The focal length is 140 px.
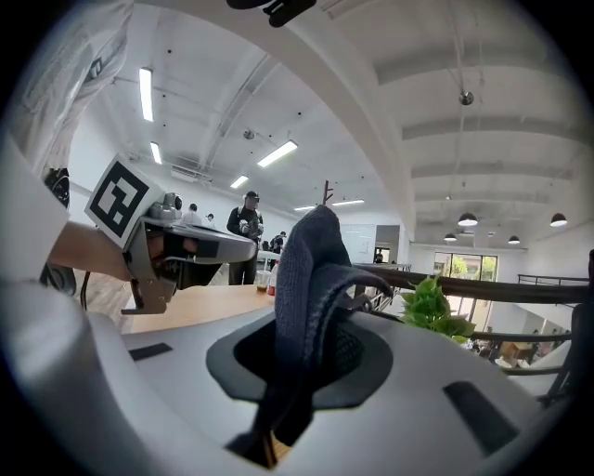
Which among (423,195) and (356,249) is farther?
(356,249)

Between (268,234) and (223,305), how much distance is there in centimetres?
567.9

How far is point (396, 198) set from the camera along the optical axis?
2.253 meters

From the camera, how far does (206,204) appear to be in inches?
187.09

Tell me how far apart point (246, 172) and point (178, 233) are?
551.2 cm

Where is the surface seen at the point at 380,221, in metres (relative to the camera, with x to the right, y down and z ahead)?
(3.153, -0.546, 5.007)

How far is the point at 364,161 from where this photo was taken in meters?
3.486

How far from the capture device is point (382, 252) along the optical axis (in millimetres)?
4845

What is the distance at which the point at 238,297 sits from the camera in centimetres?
64.8

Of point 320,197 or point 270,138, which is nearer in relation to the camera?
point 270,138

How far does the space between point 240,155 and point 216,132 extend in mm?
1184

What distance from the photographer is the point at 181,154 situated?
11.576ft

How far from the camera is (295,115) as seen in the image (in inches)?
95.43

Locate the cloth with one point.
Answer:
(310, 270)

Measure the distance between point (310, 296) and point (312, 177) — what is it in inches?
202.02

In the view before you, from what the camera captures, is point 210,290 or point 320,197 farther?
point 320,197

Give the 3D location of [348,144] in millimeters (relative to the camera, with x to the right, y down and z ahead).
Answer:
(1233, -2257, 3028)

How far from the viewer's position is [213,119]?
2.357 meters
